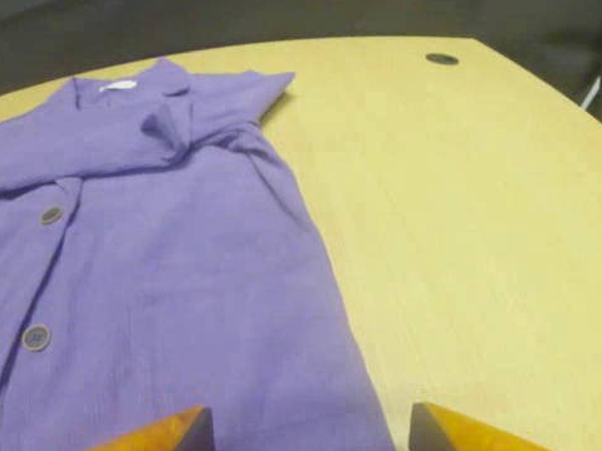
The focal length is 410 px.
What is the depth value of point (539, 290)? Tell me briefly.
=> The range from the camera to point (539, 290) is 23.3 centimetres.
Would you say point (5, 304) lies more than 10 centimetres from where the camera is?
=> Yes
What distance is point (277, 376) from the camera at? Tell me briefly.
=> The camera sees point (277, 376) at a depth of 20.2 centimetres.
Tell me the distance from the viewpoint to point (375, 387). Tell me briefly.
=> Point (375, 387) appears at a camera distance of 19.7 centimetres.
